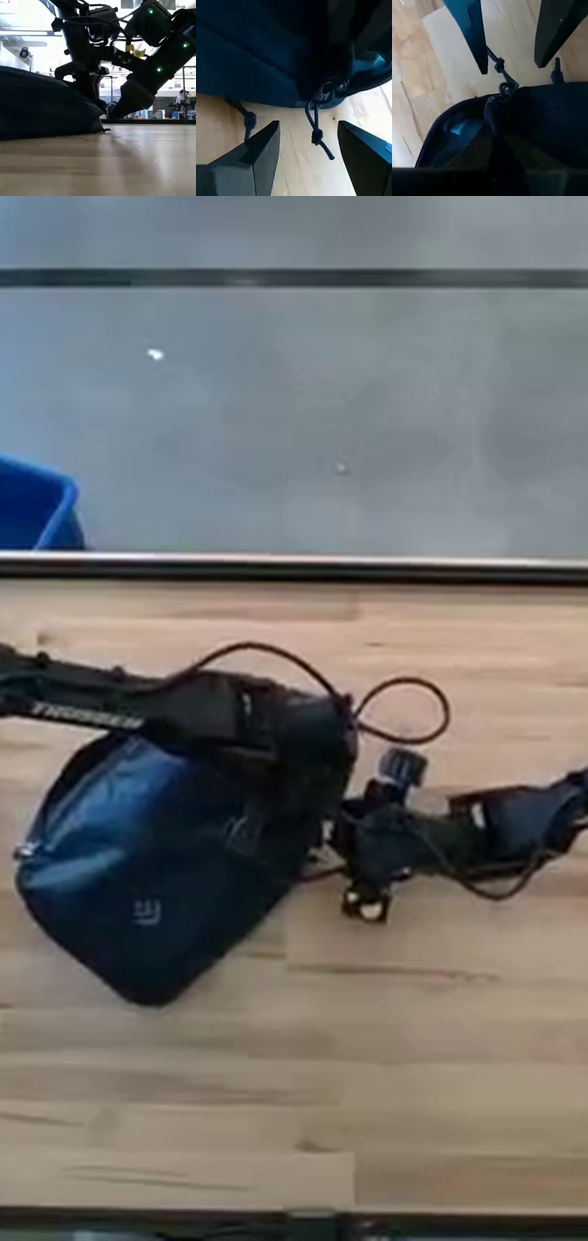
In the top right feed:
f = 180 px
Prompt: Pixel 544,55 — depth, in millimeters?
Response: about 103 millimeters

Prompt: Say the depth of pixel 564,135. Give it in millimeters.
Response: about 138 millimeters

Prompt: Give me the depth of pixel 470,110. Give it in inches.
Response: about 5.6 inches

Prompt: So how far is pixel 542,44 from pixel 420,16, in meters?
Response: about 0.124 meters

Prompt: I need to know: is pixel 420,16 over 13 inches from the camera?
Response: no

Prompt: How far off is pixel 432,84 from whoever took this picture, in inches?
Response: about 6.6 inches

